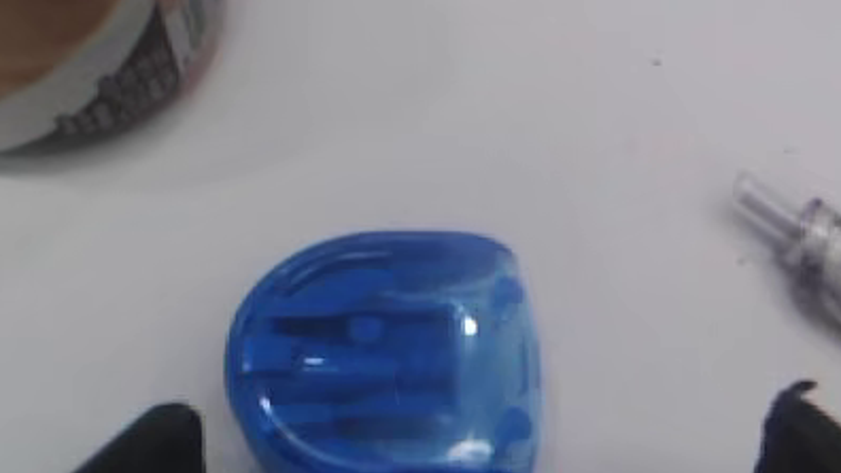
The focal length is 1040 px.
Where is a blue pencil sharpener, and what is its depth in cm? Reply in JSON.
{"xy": [383, 361], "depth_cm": 13.4}
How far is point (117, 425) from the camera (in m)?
0.144
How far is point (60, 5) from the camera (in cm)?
12.8
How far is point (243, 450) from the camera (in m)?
0.144
